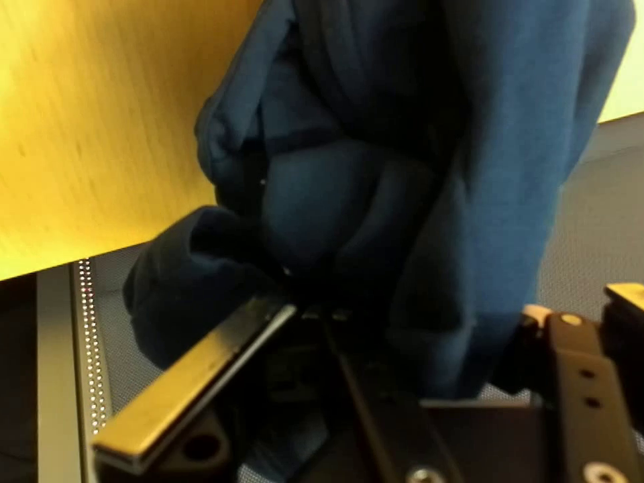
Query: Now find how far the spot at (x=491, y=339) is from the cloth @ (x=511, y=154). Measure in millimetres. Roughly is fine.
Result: 46
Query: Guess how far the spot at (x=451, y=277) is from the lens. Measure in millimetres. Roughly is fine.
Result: 111
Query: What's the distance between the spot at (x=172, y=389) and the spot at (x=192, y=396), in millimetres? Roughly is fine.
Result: 5
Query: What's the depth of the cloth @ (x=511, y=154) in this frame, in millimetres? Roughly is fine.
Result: 103
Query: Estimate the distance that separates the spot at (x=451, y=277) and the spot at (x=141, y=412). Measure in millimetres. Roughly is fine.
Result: 69
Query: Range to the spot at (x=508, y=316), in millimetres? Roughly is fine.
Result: 120
